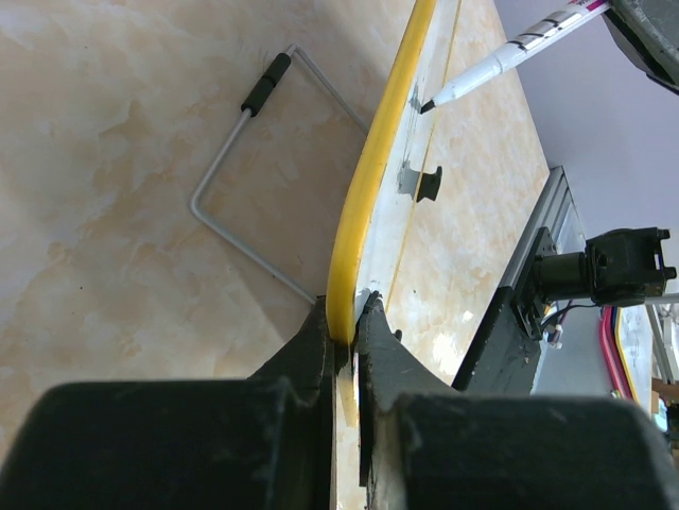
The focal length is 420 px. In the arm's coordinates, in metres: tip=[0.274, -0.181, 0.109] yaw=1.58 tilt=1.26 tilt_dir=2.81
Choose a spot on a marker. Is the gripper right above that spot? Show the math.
Marker: at (562, 21)
Spot straight below the gripper: (216, 325)
Offset right in the picture ≈ 0.051 m
Offset up in the picture ≈ 0.112 m
Picture right, in the arm's axes = (cos(yaw), sin(yaw)) = (cos(1.58), sin(1.58)) = (-0.009, 1.000)
Picture up, in the arm's axes = (-sin(yaw), cos(yaw)) = (-1.000, -0.009)
Move = offset right × picture right + offset up × picture up = 0.051 × (-0.009, 1.000) + 0.112 × (-1.000, -0.009) = (-0.112, 0.050) m
Target = tip + move = (0.274, -0.181) + (-0.112, 0.050) = (0.162, -0.131) m
Length of the move = √((-0.112)² + 0.050²) = 0.123 m
Lined up (within 0.02 m)? 0.123 ≥ 0.02, so no
